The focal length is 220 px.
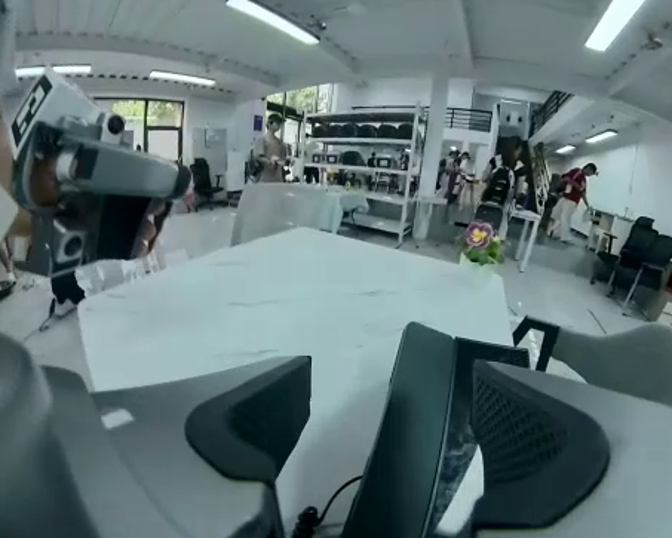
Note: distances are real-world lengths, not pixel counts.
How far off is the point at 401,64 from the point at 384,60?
1.051ft

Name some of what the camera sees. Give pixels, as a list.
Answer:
- coiled cord [307,522]
- handset [408,461]

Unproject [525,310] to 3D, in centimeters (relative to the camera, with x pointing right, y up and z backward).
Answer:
(169.5, -41.6, -157.9)

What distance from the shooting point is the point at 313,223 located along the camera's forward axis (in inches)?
38.84

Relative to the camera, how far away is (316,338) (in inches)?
13.41

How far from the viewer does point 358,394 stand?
0.825 feet

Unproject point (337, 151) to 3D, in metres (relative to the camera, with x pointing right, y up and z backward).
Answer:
(-0.031, 2.002, -3.600)

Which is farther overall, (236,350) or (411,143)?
(411,143)

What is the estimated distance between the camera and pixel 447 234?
11.504 ft

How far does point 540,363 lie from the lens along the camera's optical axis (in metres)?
0.514

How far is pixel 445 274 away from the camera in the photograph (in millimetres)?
520

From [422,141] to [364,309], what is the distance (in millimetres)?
3630

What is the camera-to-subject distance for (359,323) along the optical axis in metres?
0.369

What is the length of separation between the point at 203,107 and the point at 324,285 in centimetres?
691.7

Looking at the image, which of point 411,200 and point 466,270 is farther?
point 411,200

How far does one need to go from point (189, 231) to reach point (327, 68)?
13.029 ft

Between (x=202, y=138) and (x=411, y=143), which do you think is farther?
(x=202, y=138)

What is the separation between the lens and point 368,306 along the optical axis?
1.358 ft
